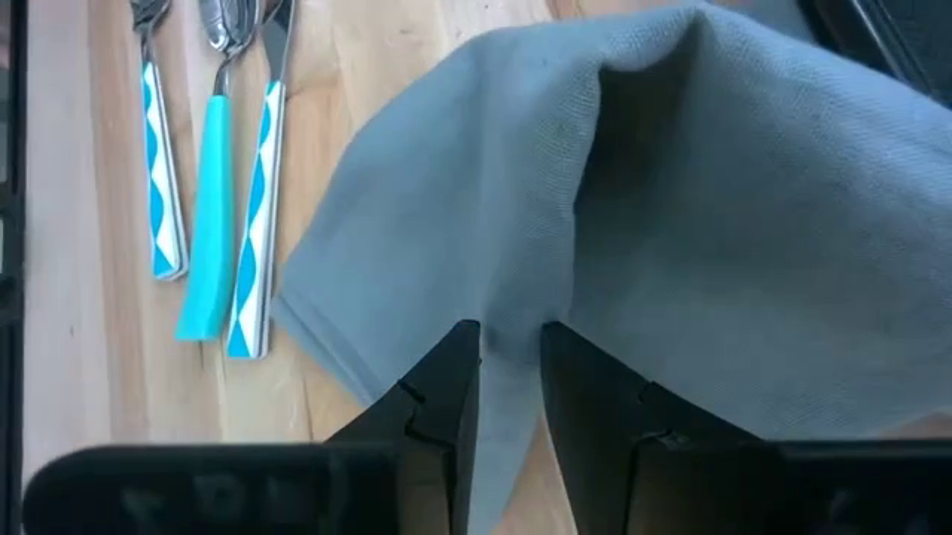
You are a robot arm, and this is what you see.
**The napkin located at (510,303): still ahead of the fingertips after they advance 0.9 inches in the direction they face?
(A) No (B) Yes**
(A)

